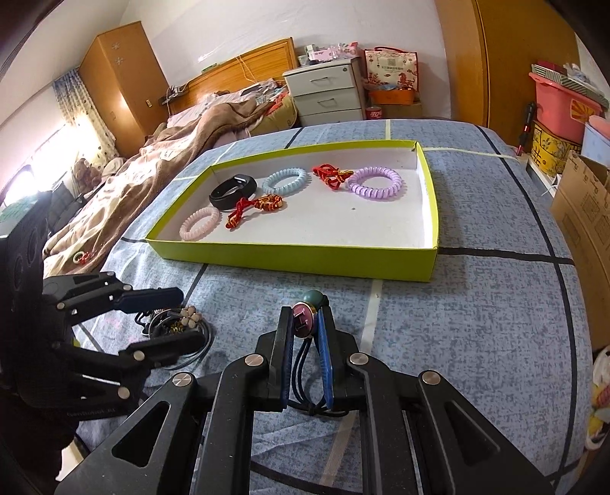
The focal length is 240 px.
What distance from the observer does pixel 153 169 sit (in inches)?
35.01

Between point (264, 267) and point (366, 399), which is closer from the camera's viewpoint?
point (366, 399)

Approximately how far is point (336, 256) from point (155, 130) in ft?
8.226

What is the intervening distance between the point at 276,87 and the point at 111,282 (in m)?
1.697

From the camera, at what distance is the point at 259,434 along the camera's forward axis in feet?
0.340

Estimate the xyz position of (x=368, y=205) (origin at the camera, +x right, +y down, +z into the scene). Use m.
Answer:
(0.058, -0.045, 0.200)

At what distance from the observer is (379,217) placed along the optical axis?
0.611 feet

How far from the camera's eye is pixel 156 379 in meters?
0.138

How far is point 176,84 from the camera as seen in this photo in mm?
1650

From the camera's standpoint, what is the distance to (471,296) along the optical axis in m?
0.120

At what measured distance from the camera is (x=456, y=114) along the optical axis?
1.071 metres

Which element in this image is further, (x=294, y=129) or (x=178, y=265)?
(x=294, y=129)

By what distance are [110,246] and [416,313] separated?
2.264 feet

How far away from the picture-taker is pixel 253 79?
1.416m

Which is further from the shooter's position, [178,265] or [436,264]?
[178,265]

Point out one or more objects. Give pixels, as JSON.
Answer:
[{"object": "dark hair tie", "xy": [303, 324]}]

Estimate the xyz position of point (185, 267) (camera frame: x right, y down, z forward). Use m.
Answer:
(-0.121, 0.012, 0.219)

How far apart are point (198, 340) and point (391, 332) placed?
0.401 feet
